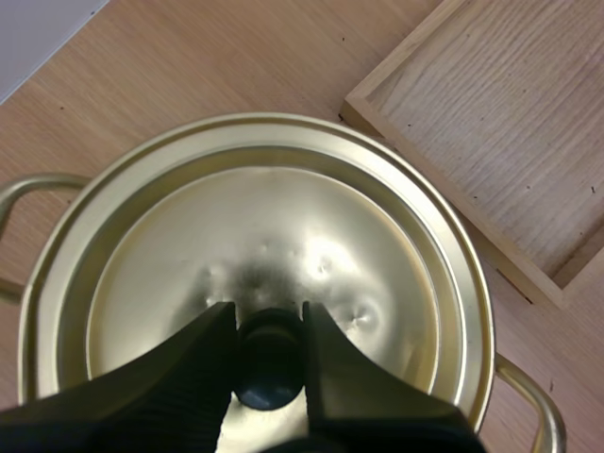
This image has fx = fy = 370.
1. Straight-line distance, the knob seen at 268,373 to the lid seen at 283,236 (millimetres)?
50 millimetres
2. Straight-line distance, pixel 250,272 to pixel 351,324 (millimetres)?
44 millimetres
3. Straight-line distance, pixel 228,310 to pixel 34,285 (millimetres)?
68 millimetres
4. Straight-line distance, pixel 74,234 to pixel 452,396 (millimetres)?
151 millimetres
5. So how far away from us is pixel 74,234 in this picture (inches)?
5 inches
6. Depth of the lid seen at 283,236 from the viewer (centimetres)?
14 centimetres
